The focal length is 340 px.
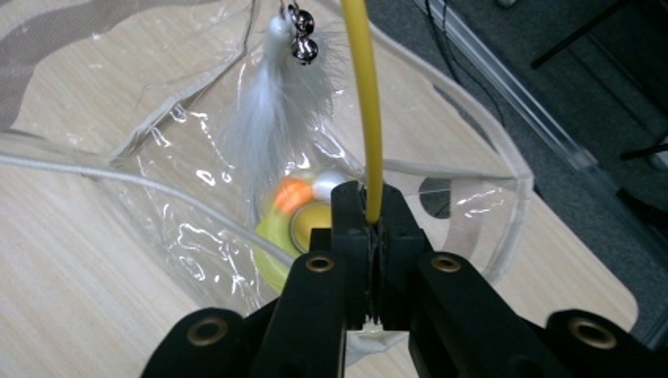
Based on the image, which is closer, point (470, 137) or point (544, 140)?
point (470, 137)

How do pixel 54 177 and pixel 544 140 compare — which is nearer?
pixel 54 177

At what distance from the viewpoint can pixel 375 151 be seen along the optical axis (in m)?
0.08

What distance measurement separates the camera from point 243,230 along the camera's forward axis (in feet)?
1.09

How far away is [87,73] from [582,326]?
43.7cm

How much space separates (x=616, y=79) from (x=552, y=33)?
11.04 inches

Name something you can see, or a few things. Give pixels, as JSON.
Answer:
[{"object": "thin yellow rod", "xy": [363, 95]}, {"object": "white feather", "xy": [263, 118]}]

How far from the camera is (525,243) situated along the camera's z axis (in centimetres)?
37.5

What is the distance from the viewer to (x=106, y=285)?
0.32 meters

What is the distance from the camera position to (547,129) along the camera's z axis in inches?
45.17

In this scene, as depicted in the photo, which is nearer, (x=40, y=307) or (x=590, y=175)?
(x=40, y=307)

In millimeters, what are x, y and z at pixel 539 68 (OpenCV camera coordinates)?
(717, -418, 1183)

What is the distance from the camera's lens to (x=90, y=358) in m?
0.31

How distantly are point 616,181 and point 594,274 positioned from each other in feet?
3.32

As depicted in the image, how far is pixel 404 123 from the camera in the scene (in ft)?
1.25

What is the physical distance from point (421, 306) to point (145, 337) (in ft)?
1.09

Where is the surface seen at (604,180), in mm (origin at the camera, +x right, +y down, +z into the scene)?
(906, -28, 1136)

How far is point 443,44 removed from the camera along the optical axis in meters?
1.16
